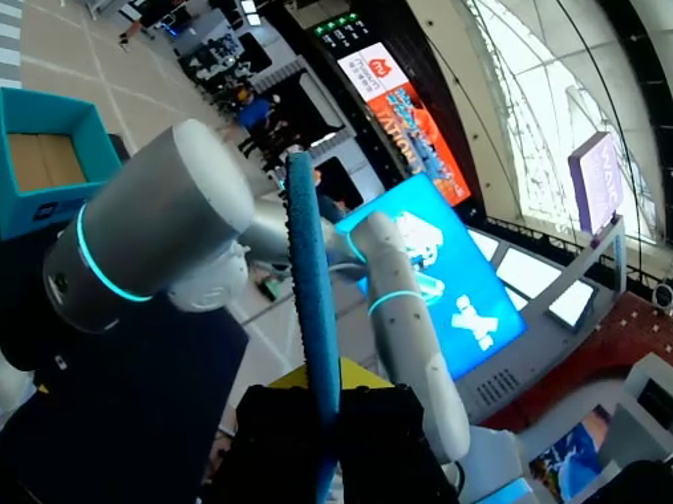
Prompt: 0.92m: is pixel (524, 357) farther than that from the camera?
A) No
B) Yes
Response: B

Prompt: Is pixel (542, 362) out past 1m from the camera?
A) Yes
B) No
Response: A

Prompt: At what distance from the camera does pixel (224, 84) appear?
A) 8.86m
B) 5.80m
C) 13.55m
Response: B

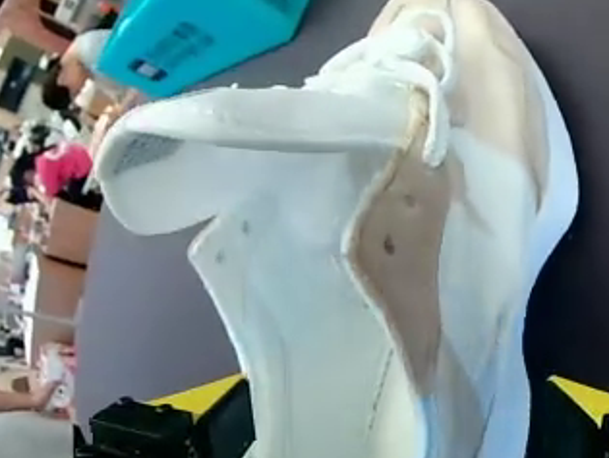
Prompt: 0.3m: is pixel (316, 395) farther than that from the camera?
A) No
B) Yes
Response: A

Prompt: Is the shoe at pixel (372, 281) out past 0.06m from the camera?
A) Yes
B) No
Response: A

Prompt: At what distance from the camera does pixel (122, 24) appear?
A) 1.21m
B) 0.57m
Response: B

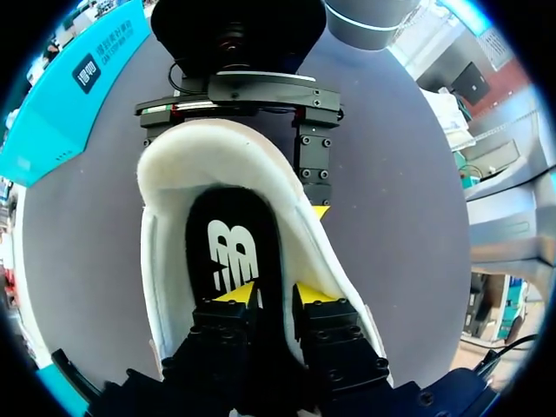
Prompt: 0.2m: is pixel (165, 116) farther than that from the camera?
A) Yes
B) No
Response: B

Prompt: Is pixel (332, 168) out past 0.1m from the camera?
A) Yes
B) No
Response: A

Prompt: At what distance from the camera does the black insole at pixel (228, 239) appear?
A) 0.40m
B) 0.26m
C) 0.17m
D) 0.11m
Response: D

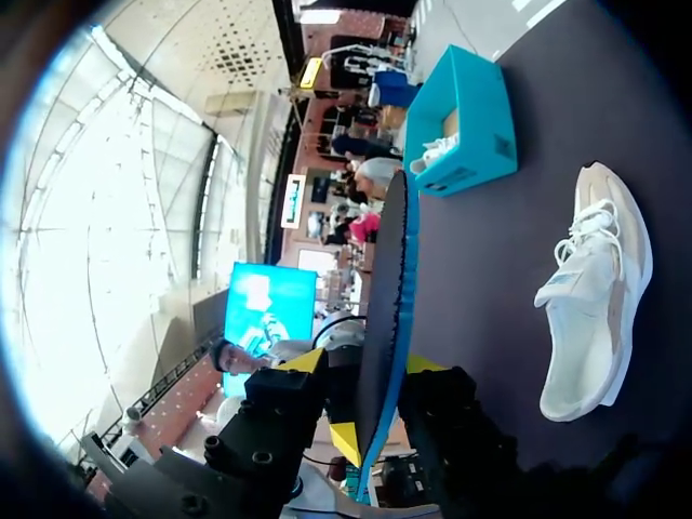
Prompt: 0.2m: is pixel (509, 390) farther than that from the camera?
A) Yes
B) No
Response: A

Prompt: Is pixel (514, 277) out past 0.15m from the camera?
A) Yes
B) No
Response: A

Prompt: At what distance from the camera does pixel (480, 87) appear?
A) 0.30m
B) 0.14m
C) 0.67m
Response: A

